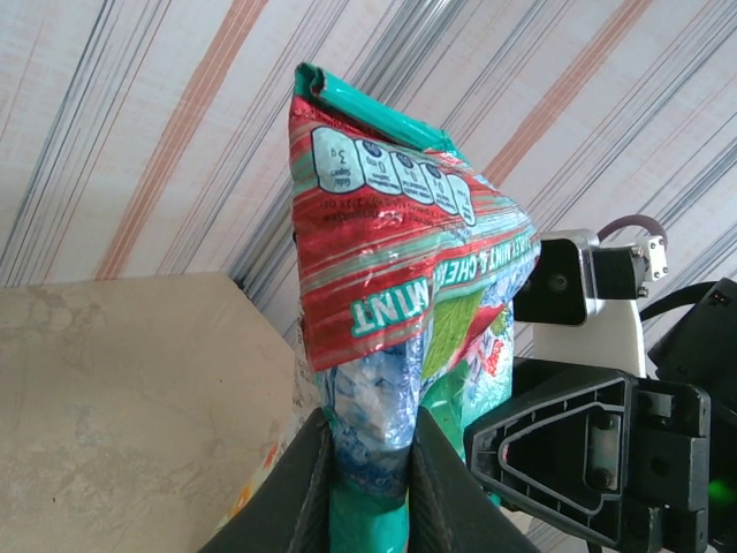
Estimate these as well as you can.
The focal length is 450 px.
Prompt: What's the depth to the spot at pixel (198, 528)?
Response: 45.7 cm.

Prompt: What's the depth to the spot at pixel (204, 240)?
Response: 76.1 cm.

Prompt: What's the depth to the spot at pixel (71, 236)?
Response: 56.2 cm.

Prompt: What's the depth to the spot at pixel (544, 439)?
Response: 17.5 cm.

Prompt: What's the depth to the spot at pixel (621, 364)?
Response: 20.3 cm.

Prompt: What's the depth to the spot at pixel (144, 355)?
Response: 58.9 cm.

